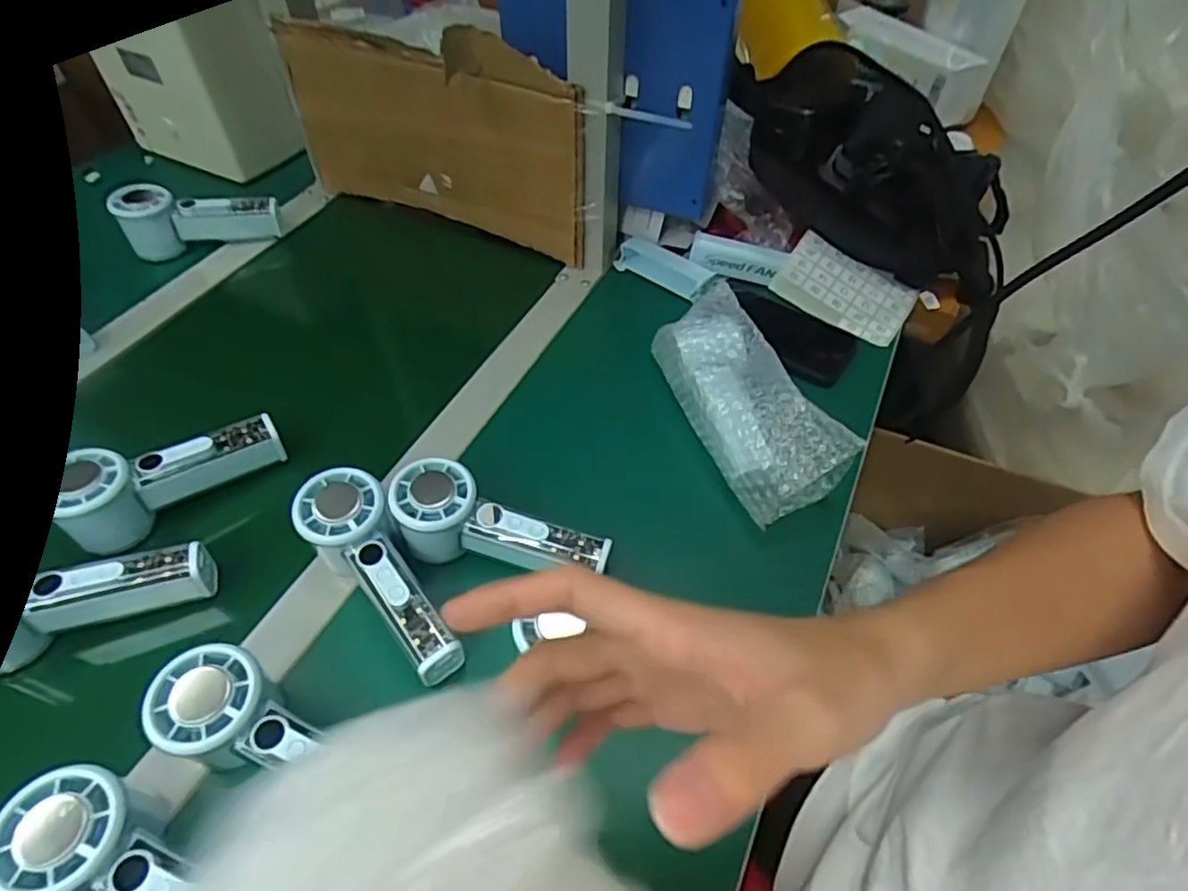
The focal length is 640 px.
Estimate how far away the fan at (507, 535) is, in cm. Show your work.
Edge pixels: (401, 469), (604, 571)
Real size ≈ 15.7 cm
Size in the image = √((604 - 401)² + (571 - 469)²) = 227 px
Distance = focal length · real size / size in the image = 640 · 15.7 / 227 = 44.3 cm
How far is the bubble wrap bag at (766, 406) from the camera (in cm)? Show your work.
Edge pixels: (667, 323), (820, 499)
Real size ≈ 18.8 cm
Size in the image = √((820 - 667)² + (499 - 323)²) = 233 px
Distance = focal length · real size / size in the image = 640 · 18.8 / 233 = 51.6 cm
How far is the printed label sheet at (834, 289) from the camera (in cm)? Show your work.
Edge pixels: (786, 259), (903, 325)
Real size ≈ 13.4 cm
Size in the image = √((903 - 786)² + (325 - 259)²) = 134 px
Distance = focal length · real size / size in the image = 640 · 13.4 / 134 = 64.0 cm
